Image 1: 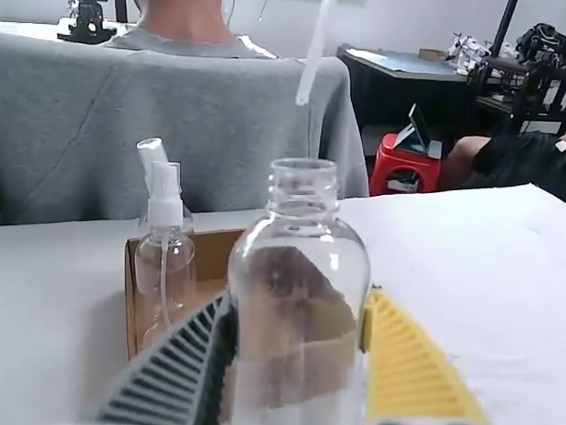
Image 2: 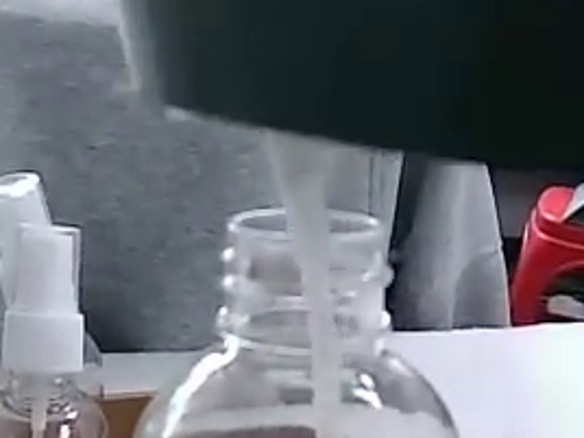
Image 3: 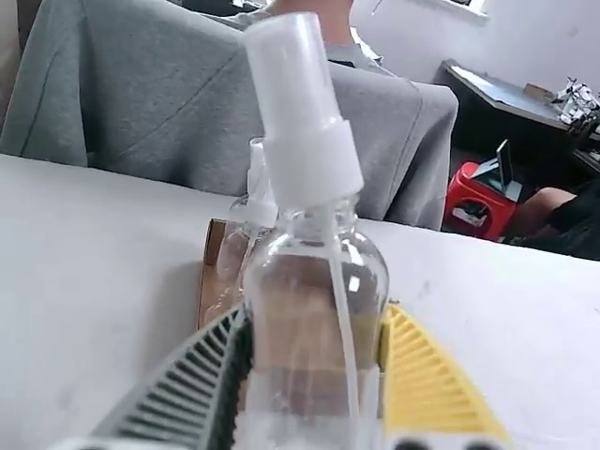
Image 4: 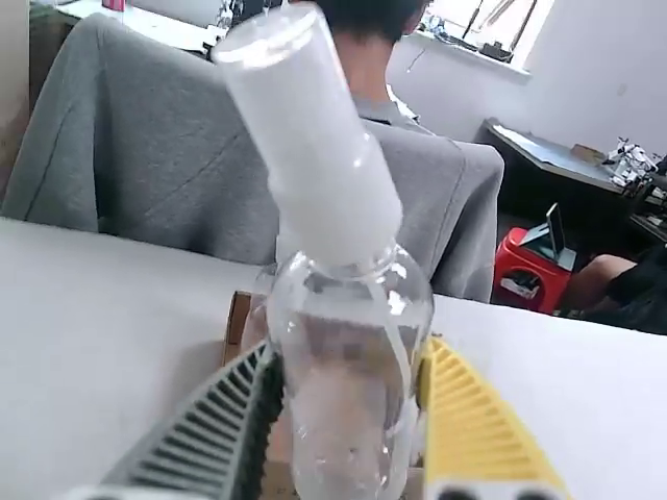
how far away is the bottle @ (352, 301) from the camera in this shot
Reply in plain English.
From the viewpoint of this photo, the bottle @ (352, 301) is 9.7 centimeters away.
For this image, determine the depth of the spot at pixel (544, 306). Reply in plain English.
The distance from the camera to the spot at pixel (544, 306) is 156.2 centimeters.
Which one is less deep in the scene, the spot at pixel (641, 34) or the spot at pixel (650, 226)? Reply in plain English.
In the comparison between the spot at pixel (641, 34) and the spot at pixel (650, 226), the closer to the camera is the spot at pixel (650, 226).
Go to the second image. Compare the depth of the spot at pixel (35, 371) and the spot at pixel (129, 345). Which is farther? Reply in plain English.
Of the spot at pixel (35, 371) and the spot at pixel (129, 345), the one farther from the camera is the spot at pixel (129, 345).
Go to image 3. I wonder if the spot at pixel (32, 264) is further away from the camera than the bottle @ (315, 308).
Yes
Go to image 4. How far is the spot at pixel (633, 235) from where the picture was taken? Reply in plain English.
The z-distance from the camera to the spot at pixel (633, 235) is 178.9 centimeters.
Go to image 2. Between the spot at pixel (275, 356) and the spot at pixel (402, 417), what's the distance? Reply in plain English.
As the crow flies, the spot at pixel (275, 356) to the spot at pixel (402, 417) is 1.6 centimeters.
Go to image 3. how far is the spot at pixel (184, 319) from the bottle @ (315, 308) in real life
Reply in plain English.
Between the bottle @ (315, 308) and the spot at pixel (184, 319), the distance is 27.7 centimeters.
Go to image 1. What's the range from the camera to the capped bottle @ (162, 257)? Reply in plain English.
The distance between the lens and the capped bottle @ (162, 257) is 28.4 centimeters.
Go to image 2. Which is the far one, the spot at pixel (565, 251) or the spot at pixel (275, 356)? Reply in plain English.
Comparing how far the spot at pixel (565, 251) and the spot at pixel (275, 356) are from the camera, the farther is the spot at pixel (565, 251).
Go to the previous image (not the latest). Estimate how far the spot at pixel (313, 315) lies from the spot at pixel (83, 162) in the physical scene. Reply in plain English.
The spot at pixel (83, 162) and the spot at pixel (313, 315) sit about 47.0 centimeters from each other.
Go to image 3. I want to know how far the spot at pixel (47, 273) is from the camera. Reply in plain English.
The camera is separated from the spot at pixel (47, 273) by 34.9 centimeters.
